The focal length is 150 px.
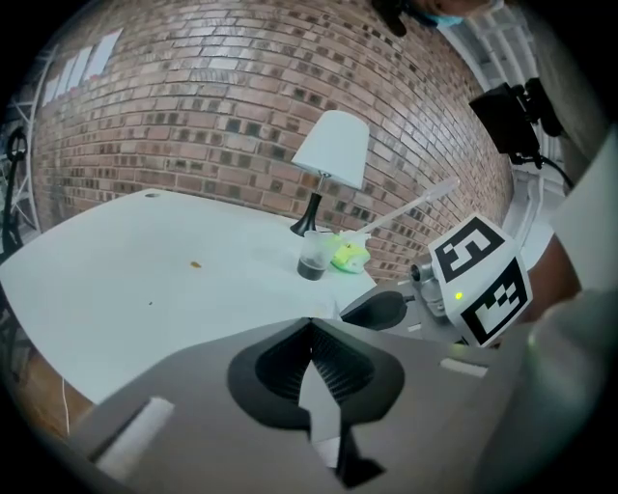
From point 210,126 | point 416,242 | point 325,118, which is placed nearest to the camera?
point 325,118

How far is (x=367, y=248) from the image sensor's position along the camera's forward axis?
76.9 cm

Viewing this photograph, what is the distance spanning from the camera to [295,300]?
0.21 metres

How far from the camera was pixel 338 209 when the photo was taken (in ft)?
2.08

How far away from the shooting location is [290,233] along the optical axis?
445mm

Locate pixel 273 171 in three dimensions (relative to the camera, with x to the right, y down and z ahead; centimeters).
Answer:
(-13.2, -28.4, 50.6)

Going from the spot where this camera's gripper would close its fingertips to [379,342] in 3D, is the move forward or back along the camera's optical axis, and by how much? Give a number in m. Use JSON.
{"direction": "back", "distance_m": 0.050}

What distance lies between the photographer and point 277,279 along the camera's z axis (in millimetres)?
239

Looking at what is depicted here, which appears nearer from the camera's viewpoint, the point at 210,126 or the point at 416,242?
the point at 210,126

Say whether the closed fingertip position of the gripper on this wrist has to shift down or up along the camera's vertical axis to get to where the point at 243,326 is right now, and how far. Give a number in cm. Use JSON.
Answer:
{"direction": "down", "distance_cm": 3.8}

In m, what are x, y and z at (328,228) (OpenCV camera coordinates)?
(0.093, -0.084, 0.665)

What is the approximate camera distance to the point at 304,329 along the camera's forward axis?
0.309 feet

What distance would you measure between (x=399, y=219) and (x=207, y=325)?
88.6 centimetres

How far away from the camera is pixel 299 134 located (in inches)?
18.11

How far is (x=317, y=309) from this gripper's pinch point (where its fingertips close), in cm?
10.6

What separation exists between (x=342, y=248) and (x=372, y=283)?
114mm

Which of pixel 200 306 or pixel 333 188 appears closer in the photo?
pixel 200 306

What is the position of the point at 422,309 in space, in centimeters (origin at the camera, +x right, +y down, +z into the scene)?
(10.7, 5.9, 11.0)

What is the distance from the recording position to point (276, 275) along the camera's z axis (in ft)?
0.81

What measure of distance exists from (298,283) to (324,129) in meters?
0.36

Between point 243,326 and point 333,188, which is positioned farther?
point 333,188

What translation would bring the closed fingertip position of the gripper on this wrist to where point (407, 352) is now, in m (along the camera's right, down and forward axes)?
(0.034, -0.008, -0.063)

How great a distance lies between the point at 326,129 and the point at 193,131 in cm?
49.0

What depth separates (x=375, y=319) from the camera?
0.16m

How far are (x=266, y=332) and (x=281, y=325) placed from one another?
0.049ft

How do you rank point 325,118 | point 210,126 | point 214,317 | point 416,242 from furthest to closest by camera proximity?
point 416,242
point 210,126
point 325,118
point 214,317

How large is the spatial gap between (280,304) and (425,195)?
0.27 metres
